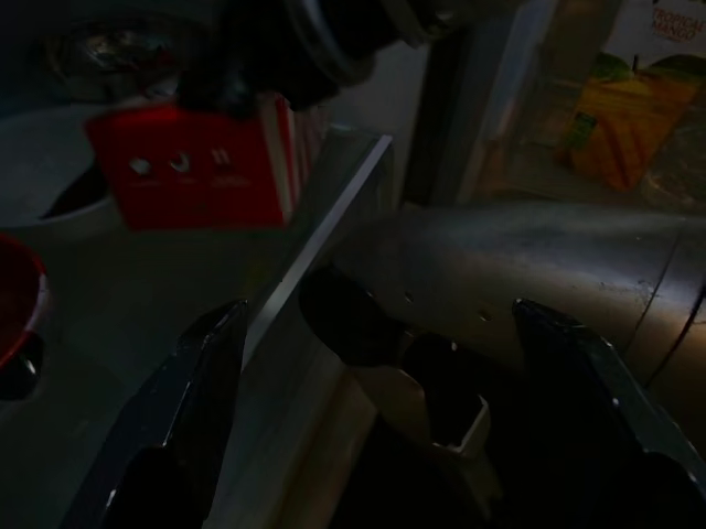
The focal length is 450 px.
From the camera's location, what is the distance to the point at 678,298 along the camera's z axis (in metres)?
0.17

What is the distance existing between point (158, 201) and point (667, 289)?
10.62 inches

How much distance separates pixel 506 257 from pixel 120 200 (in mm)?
231

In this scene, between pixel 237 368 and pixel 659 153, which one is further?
pixel 659 153

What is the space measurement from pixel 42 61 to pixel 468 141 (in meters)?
0.44

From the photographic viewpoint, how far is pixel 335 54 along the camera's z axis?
0.19m

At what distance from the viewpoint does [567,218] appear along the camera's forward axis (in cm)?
21.5

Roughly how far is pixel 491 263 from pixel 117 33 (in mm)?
472

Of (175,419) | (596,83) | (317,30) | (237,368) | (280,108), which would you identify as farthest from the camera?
(596,83)

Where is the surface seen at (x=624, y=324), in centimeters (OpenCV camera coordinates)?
(10.8, 2.6, 18.1)

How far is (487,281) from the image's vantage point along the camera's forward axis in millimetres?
222

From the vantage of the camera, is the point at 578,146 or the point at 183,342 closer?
the point at 183,342

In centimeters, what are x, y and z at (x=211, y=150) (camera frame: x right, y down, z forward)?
(-8.2, -6.0, 24.6)

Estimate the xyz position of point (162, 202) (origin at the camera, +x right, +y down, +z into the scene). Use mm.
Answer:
(-122, -36, 276)

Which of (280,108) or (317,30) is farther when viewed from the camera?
(280,108)

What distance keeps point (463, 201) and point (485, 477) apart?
28.6cm

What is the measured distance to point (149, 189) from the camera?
0.27 metres

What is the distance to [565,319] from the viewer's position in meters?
0.09

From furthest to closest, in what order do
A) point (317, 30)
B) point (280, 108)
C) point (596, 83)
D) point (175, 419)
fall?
point (596, 83) > point (280, 108) > point (317, 30) > point (175, 419)

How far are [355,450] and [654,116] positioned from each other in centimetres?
52.4

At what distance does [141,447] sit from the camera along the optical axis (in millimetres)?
65

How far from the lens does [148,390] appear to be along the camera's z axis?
73mm

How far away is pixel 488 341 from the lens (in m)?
0.23
